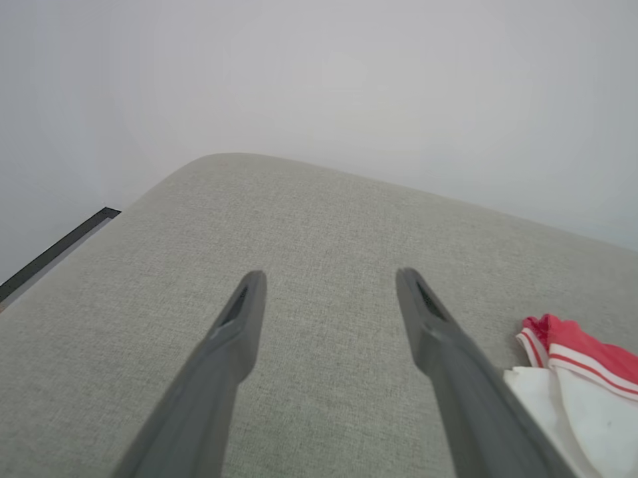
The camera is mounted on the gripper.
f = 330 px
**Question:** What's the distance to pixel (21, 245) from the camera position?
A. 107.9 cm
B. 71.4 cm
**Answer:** B

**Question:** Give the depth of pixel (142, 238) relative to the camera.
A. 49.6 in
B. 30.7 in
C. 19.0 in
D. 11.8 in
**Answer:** D

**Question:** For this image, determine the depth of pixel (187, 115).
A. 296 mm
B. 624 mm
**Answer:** B

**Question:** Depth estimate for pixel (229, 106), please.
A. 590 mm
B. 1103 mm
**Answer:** A

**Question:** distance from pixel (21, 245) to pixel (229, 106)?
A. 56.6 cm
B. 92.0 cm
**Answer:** A

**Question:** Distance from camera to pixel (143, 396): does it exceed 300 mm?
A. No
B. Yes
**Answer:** A

